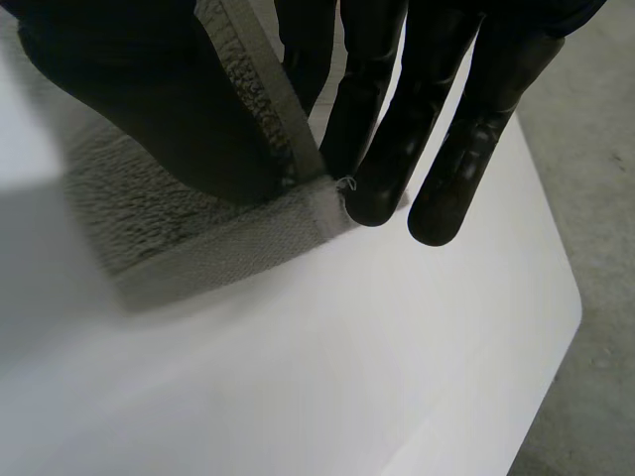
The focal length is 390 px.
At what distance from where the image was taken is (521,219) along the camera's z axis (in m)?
0.578

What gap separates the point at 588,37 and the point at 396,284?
0.519 meters

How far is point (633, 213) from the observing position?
0.591m

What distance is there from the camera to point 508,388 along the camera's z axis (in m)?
0.447

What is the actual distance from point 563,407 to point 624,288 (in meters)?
0.285

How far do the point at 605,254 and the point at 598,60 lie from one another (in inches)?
11.83

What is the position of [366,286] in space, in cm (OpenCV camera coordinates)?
(4.2, 4.1, 31.6)

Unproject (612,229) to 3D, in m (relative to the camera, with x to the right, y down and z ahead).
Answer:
(0.476, -0.008, 0.616)

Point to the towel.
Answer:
(199,239)

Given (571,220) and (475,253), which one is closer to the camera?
(475,253)

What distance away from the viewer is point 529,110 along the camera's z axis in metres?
0.645

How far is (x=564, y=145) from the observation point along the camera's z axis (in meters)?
0.626

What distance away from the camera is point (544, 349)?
0.531 m

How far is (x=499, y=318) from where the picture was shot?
18.12 inches

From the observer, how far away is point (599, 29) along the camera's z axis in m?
0.554

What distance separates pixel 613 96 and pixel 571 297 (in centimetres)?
31.9

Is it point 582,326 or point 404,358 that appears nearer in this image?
point 404,358

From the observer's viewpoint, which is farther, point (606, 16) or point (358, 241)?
point (606, 16)
